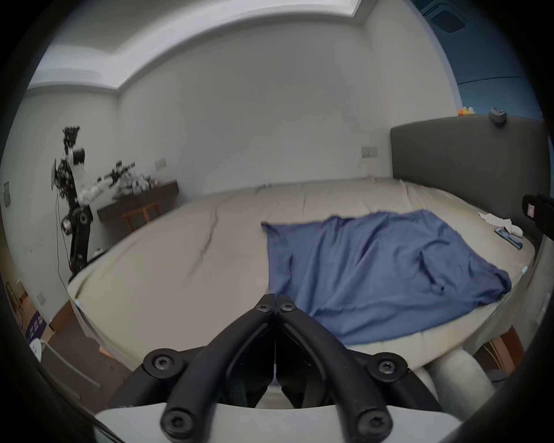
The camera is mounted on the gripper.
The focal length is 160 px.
* **which farther the point at (278,225) or the point at (363,102):** the point at (363,102)
* **distance between the point at (332,103) and the point at (363,102):** 0.324m
* **the point at (142,186) depth from viewpoint:** 1.179m
* **the point at (227,287) vs the point at (242,177) closest:** the point at (227,287)
* **the point at (332,103) observed depth:** 1.185m
* **distance from camera to the point at (320,270):** 0.328m
* **spatial distance the point at (227,287) to the point at (242,177):** 1.334m
